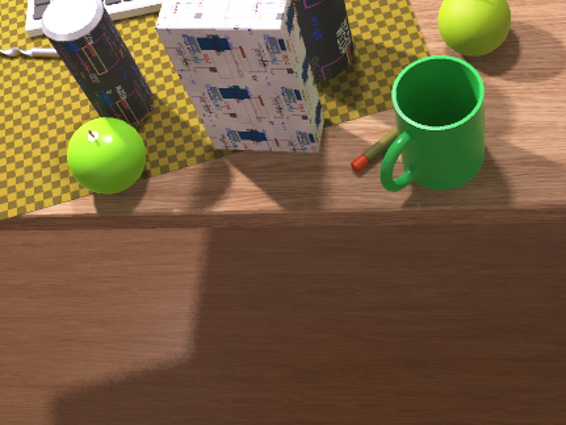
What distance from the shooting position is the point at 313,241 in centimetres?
156.6

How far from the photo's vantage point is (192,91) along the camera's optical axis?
2.298ft

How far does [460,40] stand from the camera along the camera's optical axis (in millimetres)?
736

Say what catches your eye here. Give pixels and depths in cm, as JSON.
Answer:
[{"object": "mug", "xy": [436, 104], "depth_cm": 72.0}]

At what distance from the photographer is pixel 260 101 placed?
2.287 ft

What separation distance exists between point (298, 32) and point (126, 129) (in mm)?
180

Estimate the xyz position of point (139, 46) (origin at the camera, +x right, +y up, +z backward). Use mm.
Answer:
(-141, 164, -855)

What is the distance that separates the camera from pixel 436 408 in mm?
1379

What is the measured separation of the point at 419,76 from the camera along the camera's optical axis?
0.68 m

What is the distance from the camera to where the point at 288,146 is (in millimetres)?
752

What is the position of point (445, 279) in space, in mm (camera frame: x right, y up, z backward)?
(280, -115, -1479)

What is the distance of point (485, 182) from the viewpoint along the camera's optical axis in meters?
0.71
